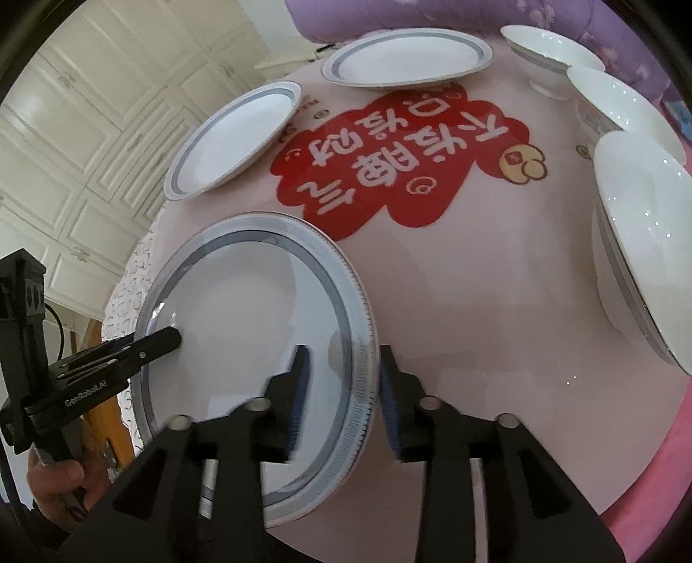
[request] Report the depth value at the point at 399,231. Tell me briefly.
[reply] In camera coordinates, the point at 399,231 has a depth of 15.8 centimetres.
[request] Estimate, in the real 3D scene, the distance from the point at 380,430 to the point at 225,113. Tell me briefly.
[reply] From the point at 380,430 to the point at 225,113 it is 38.5 centimetres.
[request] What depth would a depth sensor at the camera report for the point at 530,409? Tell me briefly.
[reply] From where the picture was taken, the point at 530,409 is about 9.7 centimetres away.
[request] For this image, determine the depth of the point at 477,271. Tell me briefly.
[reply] The point at 477,271 appears at a camera distance of 13.2 centimetres.
